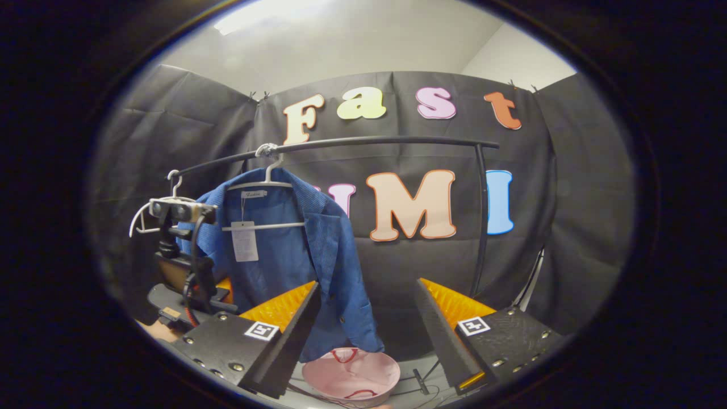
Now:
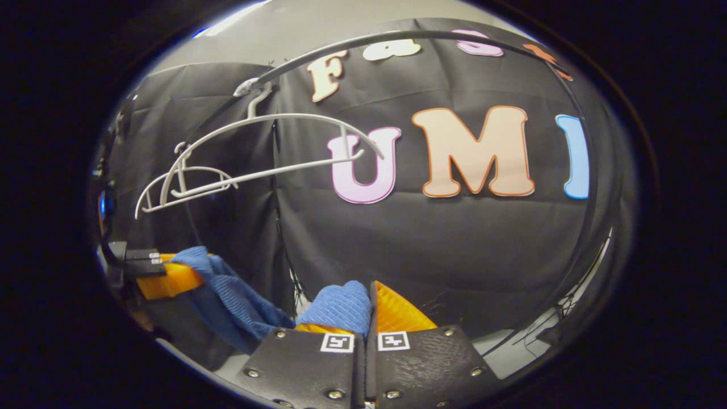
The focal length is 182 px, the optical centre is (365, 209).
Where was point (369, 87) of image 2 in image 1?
[335, 144]
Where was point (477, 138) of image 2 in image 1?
[413, 197]
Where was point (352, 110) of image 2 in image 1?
[317, 164]
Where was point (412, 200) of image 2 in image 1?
[362, 243]
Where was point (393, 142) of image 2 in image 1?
[348, 197]
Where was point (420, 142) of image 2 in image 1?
[370, 199]
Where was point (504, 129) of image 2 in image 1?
[434, 189]
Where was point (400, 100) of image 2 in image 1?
[358, 161]
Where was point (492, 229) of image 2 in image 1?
[424, 262]
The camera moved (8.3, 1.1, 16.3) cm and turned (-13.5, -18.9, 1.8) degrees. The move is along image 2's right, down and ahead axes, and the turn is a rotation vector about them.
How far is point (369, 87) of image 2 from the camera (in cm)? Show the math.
Match in image 1: (335, 144)
Lens distortion: too large to triangulate
Depth by eye ≈ 53.8 cm
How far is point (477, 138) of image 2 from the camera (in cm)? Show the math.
Match in image 1: (413, 197)
Lens distortion: too large to triangulate
Depth by eye ≈ 40.8 cm
